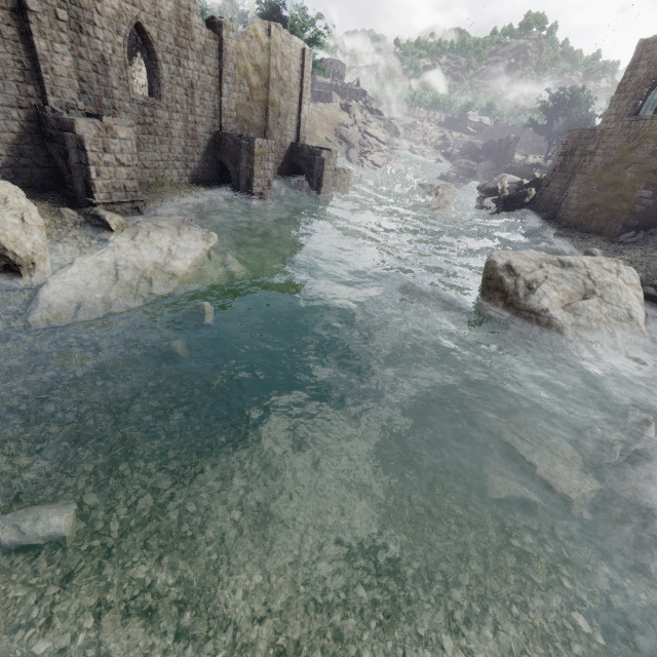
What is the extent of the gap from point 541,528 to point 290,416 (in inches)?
233

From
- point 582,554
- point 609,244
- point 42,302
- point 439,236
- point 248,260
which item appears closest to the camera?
point 582,554

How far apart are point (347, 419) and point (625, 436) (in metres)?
6.99

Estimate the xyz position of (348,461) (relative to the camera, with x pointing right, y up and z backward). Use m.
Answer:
(0.46, -3.07, -7.60)

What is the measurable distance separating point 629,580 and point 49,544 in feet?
32.7

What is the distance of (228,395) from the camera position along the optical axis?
8555 mm

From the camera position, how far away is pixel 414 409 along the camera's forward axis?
9.41m

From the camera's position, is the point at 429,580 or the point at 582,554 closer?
the point at 429,580

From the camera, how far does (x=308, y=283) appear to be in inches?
585

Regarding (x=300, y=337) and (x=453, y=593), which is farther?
(x=300, y=337)

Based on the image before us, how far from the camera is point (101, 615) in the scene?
15.3ft

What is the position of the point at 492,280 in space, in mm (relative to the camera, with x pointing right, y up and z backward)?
(5888, 1717, -11812)

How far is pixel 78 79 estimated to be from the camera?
13.8m

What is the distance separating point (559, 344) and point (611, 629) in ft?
25.8

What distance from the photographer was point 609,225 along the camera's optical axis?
21844 millimetres

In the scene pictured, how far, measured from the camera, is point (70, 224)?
41.5 ft

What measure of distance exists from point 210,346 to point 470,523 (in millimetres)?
7937

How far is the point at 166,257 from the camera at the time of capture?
39.2 feet

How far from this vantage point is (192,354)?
30.9 feet

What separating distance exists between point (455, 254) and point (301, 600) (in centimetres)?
2186

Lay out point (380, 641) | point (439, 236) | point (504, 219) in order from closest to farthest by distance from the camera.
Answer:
point (380, 641) → point (439, 236) → point (504, 219)

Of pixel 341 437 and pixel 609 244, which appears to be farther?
pixel 609 244

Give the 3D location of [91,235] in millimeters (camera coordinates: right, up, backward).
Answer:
(-9038, 3548, -12547)
